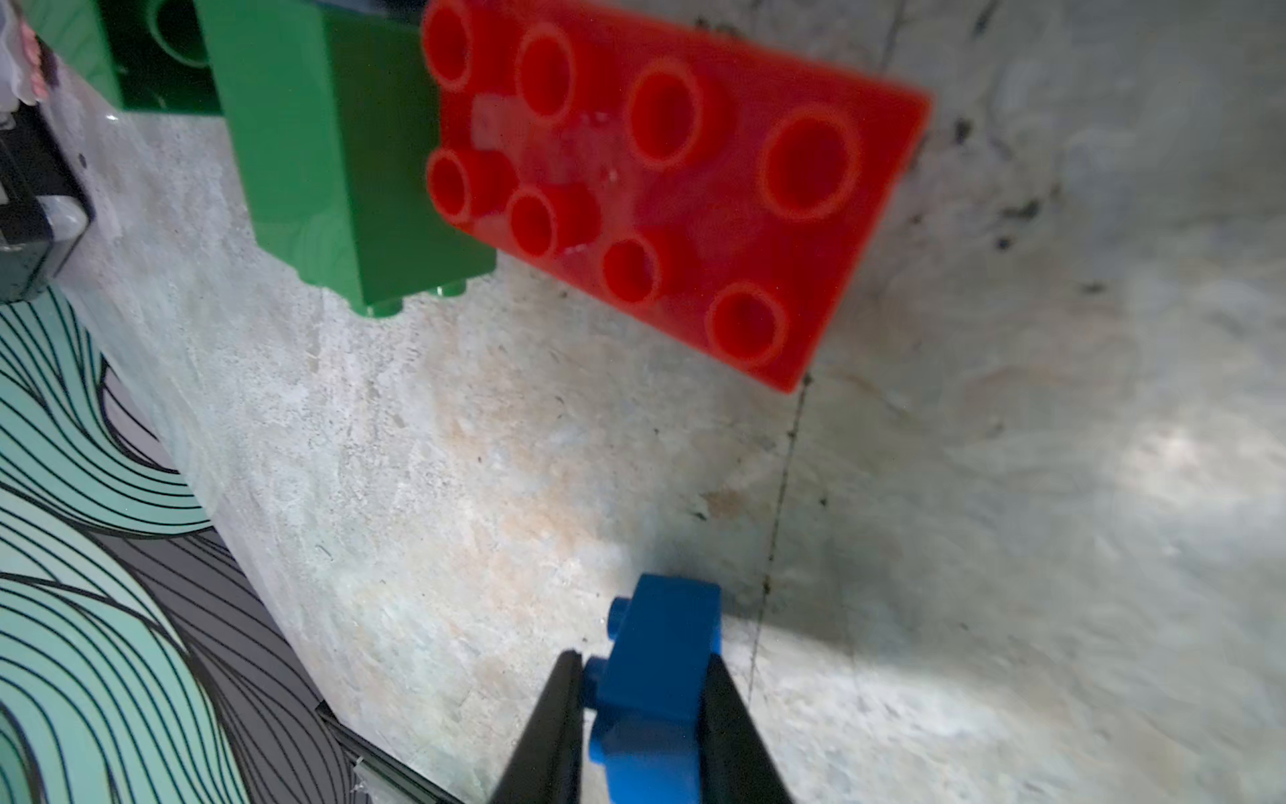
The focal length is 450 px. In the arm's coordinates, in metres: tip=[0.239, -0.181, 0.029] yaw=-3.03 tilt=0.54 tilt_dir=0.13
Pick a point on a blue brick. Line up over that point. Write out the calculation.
Blue brick: pixel (660, 648)
Spot straight below the gripper: (635, 665)
Offset right in the picture ≈ 0.005 m
Offset up in the picture ≈ 0.009 m
Picture right, in the arm's axes = (cos(yaw), sin(yaw)) = (cos(-3.03), sin(-3.03)) = (-0.994, -0.111)
Picture up, in the arm's axes = (-sin(yaw), cos(yaw)) = (0.111, -0.994)
Move = offset right · picture right + offset up · picture up = 0.005 · (-0.994, -0.111) + 0.009 · (0.111, -0.994) = (-0.004, -0.010) m
Goal = tip + move = (0.239, -0.181) + (-0.004, -0.010) = (0.235, -0.191) m
Length of the move = √((-0.004)² + (-0.010)²) = 0.011 m
Lined up before moving (within 0.02 m)? 0.011 < 0.02, so yes
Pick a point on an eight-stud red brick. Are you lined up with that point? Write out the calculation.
Eight-stud red brick: pixel (667, 187)
Spot straight below the gripper: (635, 665)
Offset right in the picture ≈ 0.005 m
Offset up in the picture ≈ 0.086 m
Picture right, in the arm's axes = (cos(yaw), sin(yaw)) = (cos(-3.03), sin(-3.03)) = (-0.994, -0.111)
Picture up, in the arm's axes = (-sin(yaw), cos(yaw)) = (0.111, -0.994)
Move = offset right · picture right + offset up · picture up = 0.005 · (-0.994, -0.111) + 0.086 · (0.111, -0.994) = (0.005, -0.086) m
Goal = tip + move = (0.239, -0.181) + (0.005, -0.086) = (0.244, -0.267) m
Length of the move = √(0.005² + (-0.086)²) = 0.086 m
Lined up (within 0.02 m)? 0.086 ≥ 0.02, so no
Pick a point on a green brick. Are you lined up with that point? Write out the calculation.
Green brick: pixel (335, 152)
Spot straight below the gripper: (635, 665)
Offset right in the picture ≈ -0.042 m
Offset up in the picture ≈ 0.090 m
Picture right, in the arm's axes = (cos(yaw), sin(yaw)) = (cos(-3.03), sin(-3.03)) = (-0.994, -0.111)
Picture up, in the arm's axes = (-sin(yaw), cos(yaw)) = (0.111, -0.994)
Move = offset right · picture right + offset up · picture up = -0.042 · (-0.994, -0.111) + 0.090 · (0.111, -0.994) = (0.052, -0.085) m
Goal = tip + move = (0.239, -0.181) + (0.052, -0.085) = (0.291, -0.266) m
Length of the move = √(0.052² + (-0.085)²) = 0.100 m
Lined up (within 0.02 m)? 0.100 ≥ 0.02, so no
